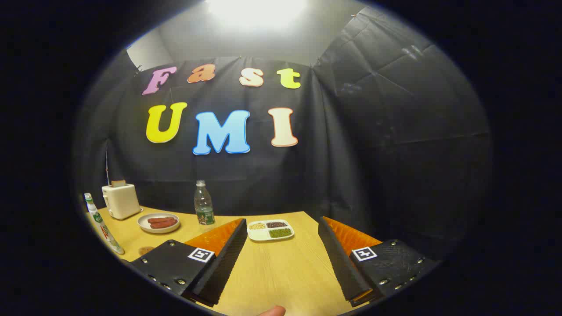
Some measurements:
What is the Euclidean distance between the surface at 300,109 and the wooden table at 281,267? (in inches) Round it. 42 in
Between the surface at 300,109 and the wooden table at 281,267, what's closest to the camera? the wooden table at 281,267
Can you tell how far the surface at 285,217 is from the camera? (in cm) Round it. 56 cm
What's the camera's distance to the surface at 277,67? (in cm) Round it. 101 cm
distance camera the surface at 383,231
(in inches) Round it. 20 in
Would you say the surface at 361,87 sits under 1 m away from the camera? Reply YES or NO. YES
